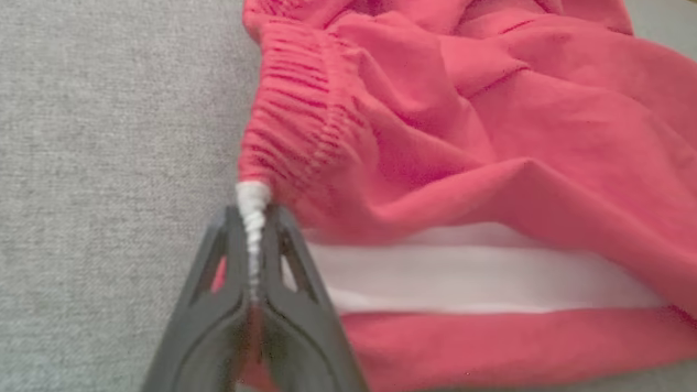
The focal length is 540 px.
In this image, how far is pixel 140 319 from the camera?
12.2cm

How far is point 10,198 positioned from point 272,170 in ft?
0.24

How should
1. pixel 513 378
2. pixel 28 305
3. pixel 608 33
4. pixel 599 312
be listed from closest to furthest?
1. pixel 28 305
2. pixel 513 378
3. pixel 599 312
4. pixel 608 33

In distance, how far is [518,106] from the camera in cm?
17.7

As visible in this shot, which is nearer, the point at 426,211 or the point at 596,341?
the point at 426,211

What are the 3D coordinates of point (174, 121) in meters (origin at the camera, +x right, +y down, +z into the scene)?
(-0.054, -0.023, 0.163)

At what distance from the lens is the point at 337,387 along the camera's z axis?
0.224 feet

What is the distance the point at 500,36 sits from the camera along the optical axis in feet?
0.62

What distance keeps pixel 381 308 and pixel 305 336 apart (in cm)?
5.7

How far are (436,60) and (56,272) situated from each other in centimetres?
11.4

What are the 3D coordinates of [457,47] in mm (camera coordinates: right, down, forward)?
(34, -47, 176)

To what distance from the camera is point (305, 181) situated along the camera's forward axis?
11.2 cm

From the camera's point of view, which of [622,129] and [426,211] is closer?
[426,211]

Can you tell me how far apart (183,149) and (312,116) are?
0.199 ft

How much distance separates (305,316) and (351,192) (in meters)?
0.04

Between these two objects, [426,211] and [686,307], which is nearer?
[426,211]

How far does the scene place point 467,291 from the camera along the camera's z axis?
0.14m

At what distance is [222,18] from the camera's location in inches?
8.18

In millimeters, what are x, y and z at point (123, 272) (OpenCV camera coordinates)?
(-55, 19, 127)

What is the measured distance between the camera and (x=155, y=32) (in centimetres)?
18.7

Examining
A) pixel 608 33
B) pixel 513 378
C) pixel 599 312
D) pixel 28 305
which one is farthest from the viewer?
pixel 608 33

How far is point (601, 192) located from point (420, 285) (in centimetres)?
6.7

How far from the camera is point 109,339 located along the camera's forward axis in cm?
11.6
